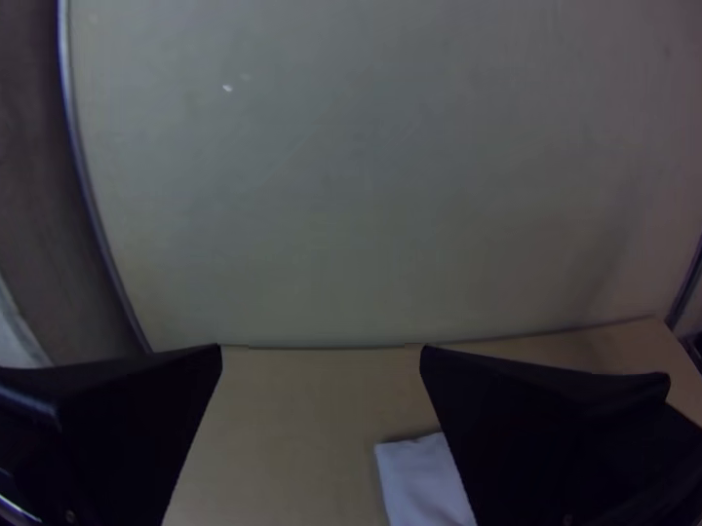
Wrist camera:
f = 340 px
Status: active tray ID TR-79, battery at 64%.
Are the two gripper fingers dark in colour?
Yes, both gripper fingers look black.
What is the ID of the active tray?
The active tray ID is TR-79.
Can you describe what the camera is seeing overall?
The view is dim, with two black gripper fingers reaching in from the lower corners. Behind them is a large, plain greyish panel standing above a tan surface. A piece of something pale, possibly cloth or paper, lies on that surface, partly hidden by the right finger.
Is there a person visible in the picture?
No, nobody can be seen in the picture.
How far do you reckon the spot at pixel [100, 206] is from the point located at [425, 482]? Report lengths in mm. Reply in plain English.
The straight-line distance between the spot at pixel [100, 206] and the point located at [425, 482] is 682 mm.
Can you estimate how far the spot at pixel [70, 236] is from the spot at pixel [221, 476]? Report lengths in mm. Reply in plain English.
The distance of the spot at pixel [221, 476] from the spot at pixel [70, 236] is about 465 mm.
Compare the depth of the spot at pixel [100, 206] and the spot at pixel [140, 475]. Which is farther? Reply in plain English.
Checking the spot at pixel [100, 206] against the spot at pixel [140, 475], the farther from the camera turns out to be the spot at pixel [100, 206].
